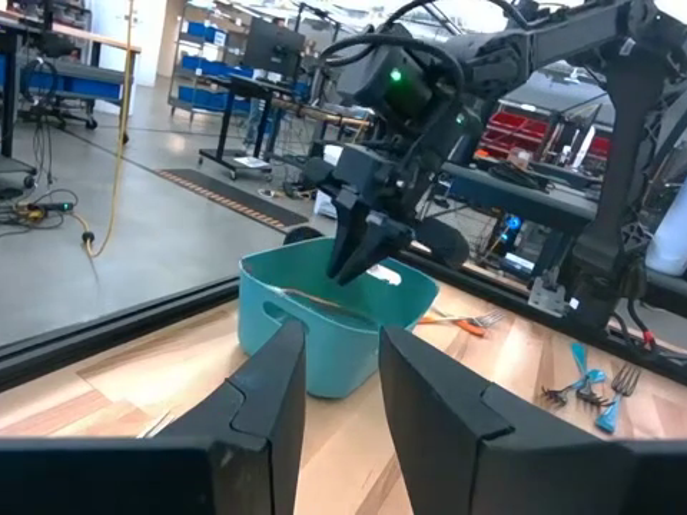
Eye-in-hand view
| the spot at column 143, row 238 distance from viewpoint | 285.7 centimetres |
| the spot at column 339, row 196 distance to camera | 46.9 centimetres |
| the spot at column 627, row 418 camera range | 51.9 centimetres |
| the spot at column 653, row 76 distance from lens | 54.9 centimetres |
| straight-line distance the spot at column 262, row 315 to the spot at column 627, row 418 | 41.4 centimetres |
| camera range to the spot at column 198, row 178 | 453.1 centimetres |
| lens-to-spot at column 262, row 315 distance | 38.2 centimetres |
